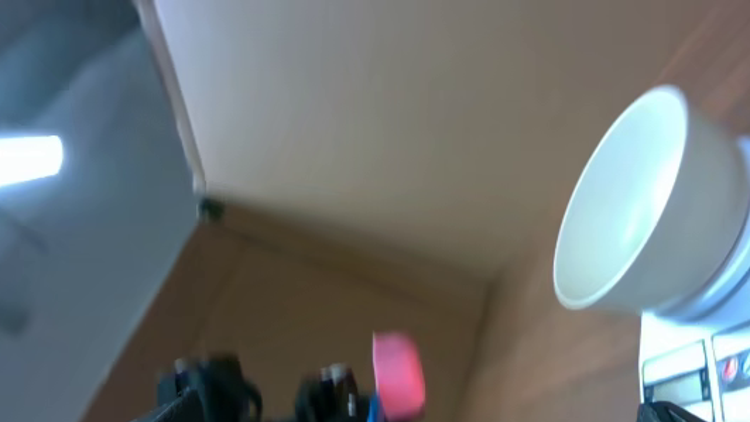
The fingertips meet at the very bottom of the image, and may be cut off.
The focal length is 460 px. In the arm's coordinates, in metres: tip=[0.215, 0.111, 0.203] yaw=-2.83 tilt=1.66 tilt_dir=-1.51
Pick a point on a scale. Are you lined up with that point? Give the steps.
Scale: pixel (746, 360)
Spot straight below the gripper: right of the picture
Error right in the picture ≈ 0.014 m (as if seen from straight overhead; perspective puts the point's pixel left of the landing spot)
Error up in the picture ≈ 0.165 m
Picture right, in the arm's axes = (cos(yaw), sin(yaw)) = (cos(-2.83), sin(-2.83)) = (-0.952, -0.307)
Picture up, in the arm's axes = (-sin(yaw), cos(yaw)) = (0.307, -0.952)
Move = error right · picture right + error up · picture up = 0.014 · (-0.952, -0.307) + 0.165 · (0.307, -0.952) = (0.037, -0.161) m
Goal = tip + move = (0.215, 0.111) + (0.037, -0.161) = (0.252, -0.050) m
Distance to move = √(0.037² + (-0.161)²) = 0.165 m
Lined up (within 0.02 m)? 0.165 ≥ 0.02, so no
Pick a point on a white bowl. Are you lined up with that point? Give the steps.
White bowl: pixel (667, 244)
Spot straight below the gripper: right of the picture
Error right in the picture ≈ 0.060 m (as if seen from straight overhead; perspective puts the point's pixel left of the landing spot)
Error up in the picture ≈ 0.173 m
Picture right, in the arm's axes = (cos(yaw), sin(yaw)) = (cos(-2.83), sin(-2.83)) = (-0.952, -0.307)
Picture up, in the arm's axes = (-sin(yaw), cos(yaw)) = (0.307, -0.952)
Move = error right · picture right + error up · picture up = 0.060 · (-0.952, -0.307) + 0.173 · (0.307, -0.952) = (-0.004, -0.183) m
Goal = tip + move = (0.215, 0.111) + (-0.004, -0.183) = (0.211, -0.072) m
Distance to move = √((-0.004)² + (-0.183)²) = 0.183 m
Lined up (within 0.02 m)? 0.183 ≥ 0.02, so no
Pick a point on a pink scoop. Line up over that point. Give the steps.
Pink scoop: pixel (397, 373)
Spot straight below the gripper: right of the picture
Error right in the picture ≈ -0.110 m
Error up in the picture ≈ 0.268 m
Picture right, in the arm's axes = (cos(yaw), sin(yaw)) = (cos(-2.83), sin(-2.83)) = (-0.952, -0.307)
Picture up, in the arm's axes = (-sin(yaw), cos(yaw)) = (0.307, -0.952)
Move = error right · picture right + error up · picture up = -0.110 · (-0.952, -0.307) + 0.268 · (0.307, -0.952) = (0.187, -0.221) m
Goal = tip + move = (0.215, 0.111) + (0.187, -0.221) = (0.402, -0.110) m
Distance to move = √(0.187² + (-0.221)²) = 0.289 m
Lined up before the move (within 0.02 m)? 0.289 ≥ 0.02, so no
